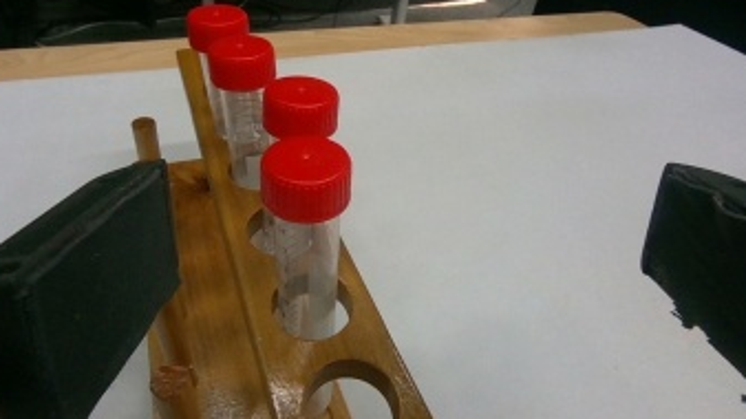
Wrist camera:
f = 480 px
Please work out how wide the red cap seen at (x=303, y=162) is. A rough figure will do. about 0.02m
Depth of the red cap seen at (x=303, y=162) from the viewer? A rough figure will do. about 0.11m
